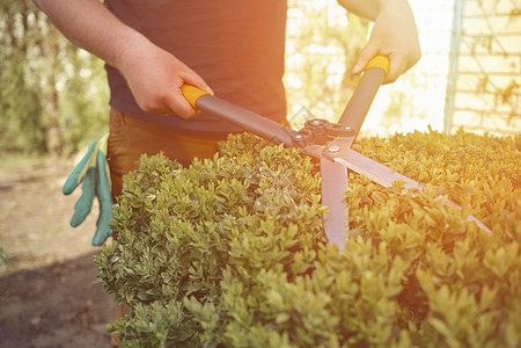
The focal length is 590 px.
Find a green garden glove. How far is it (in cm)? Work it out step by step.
Pixel: (93, 188)
Edge pixels: (92, 143), (94, 245)
Size in pixels = sqrt((94 - 92)^2 + (245 - 143)^2) = 102 px
Physical size ≈ 18.3 cm
Distance = focal length * physical size / size in pixels = 590 * 18.3 / 102 = 105.9 cm
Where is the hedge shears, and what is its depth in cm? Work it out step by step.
Pixel: (322, 144)
Edge pixels: (183, 86), (489, 230)
Size in pixels = sqrt((489 - 183)^2 + (230 - 86)^2) = 338 px
Physical size ≈ 45.6 cm
Distance = focal length * physical size / size in pixels = 590 * 45.6 / 338 = 79.6 cm
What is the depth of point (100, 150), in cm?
105.1
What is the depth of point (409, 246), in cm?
63.0
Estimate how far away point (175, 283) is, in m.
0.722
